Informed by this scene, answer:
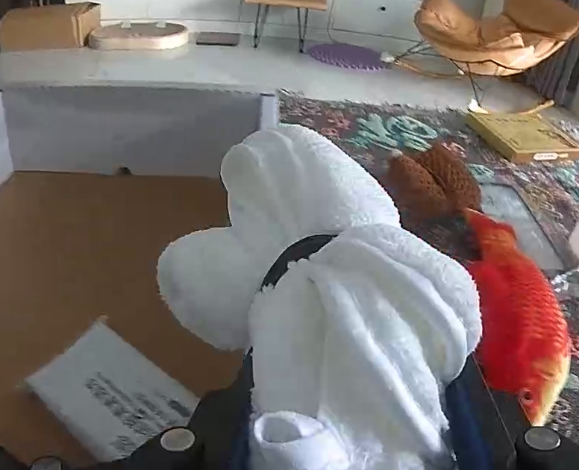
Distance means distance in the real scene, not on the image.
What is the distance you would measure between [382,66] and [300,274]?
252.8 cm

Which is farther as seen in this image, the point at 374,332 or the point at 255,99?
the point at 255,99

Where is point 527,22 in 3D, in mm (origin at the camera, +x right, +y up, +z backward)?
(1263, 1178, -2071)

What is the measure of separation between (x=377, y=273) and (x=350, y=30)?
2894 mm

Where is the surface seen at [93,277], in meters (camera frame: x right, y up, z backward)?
(-0.165, -0.035, -0.360)

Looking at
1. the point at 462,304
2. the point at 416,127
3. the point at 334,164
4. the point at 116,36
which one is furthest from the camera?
the point at 116,36

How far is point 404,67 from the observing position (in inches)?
94.38

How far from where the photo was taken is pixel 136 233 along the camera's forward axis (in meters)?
0.408

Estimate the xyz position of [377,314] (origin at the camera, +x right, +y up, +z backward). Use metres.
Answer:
(0.019, -0.017, -0.096)

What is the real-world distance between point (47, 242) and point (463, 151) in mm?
544

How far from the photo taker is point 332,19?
2626 mm

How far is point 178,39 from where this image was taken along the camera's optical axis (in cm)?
240.6

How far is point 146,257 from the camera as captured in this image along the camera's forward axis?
38.6 centimetres

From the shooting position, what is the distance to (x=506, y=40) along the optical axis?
172.7 centimetres

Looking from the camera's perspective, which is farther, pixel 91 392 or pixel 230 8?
pixel 230 8

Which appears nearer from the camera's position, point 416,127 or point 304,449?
point 304,449

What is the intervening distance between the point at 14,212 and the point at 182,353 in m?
0.250

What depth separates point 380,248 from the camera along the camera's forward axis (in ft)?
0.353

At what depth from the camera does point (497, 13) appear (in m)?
2.510

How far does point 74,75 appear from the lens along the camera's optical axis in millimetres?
2024

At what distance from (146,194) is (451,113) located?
20.66 inches

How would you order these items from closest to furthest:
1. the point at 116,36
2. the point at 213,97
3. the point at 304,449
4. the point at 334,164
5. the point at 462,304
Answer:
1. the point at 304,449
2. the point at 462,304
3. the point at 334,164
4. the point at 213,97
5. the point at 116,36
